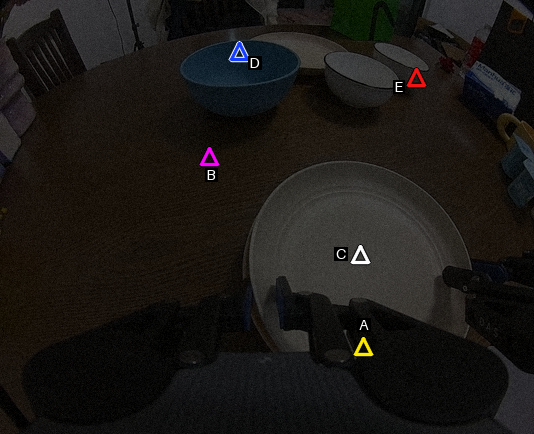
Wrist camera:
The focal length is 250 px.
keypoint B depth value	27.3 centimeters
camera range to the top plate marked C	19.9 centimeters
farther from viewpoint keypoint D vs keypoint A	keypoint D
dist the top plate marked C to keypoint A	13.7 centimeters
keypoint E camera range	33.3 centimeters
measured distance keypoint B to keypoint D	18.0 centimeters
